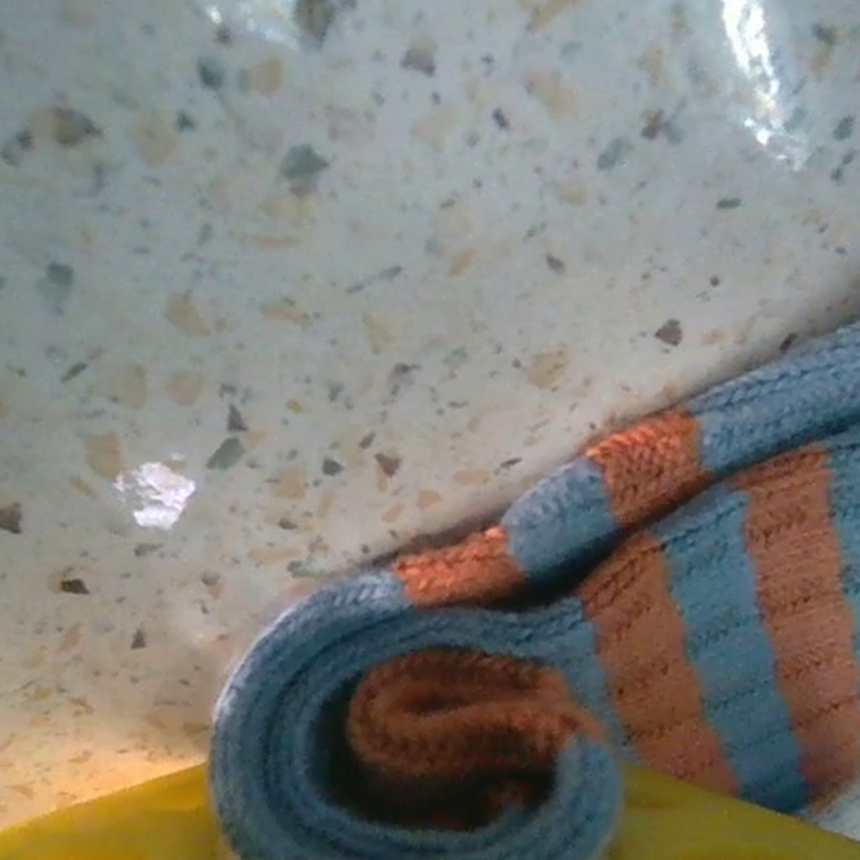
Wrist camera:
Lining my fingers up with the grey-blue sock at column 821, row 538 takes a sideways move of 1.7 inches right.
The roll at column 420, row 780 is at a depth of 2.8 inches.
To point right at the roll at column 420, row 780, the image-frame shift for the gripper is up.
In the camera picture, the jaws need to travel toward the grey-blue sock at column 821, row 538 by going up.
